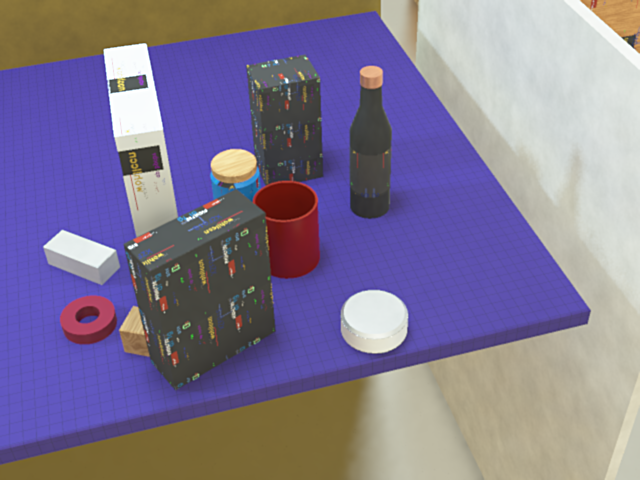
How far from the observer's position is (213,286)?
3.344 feet

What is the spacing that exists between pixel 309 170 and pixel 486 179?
27.6 centimetres

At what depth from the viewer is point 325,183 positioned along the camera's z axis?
1376mm

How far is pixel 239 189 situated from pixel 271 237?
77 mm

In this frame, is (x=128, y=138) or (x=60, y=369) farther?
(x=60, y=369)

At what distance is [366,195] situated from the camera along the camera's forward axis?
1280 millimetres

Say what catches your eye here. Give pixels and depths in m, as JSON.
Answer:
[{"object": "block", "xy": [82, 257], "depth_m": 1.210}]

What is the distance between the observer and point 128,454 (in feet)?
6.992

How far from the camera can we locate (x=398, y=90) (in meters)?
1.573

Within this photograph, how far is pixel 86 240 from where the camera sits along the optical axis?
1237 millimetres

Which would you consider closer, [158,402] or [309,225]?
[158,402]

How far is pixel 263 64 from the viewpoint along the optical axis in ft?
4.262

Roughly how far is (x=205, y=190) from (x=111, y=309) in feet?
0.950

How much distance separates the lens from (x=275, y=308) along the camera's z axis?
3.853ft

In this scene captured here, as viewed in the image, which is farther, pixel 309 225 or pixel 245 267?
pixel 309 225

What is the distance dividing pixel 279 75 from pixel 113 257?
0.351 meters

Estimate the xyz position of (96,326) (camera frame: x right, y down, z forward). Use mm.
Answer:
(-287, 111, 1133)

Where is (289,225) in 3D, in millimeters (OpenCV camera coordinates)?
(-40, -19, 1154)
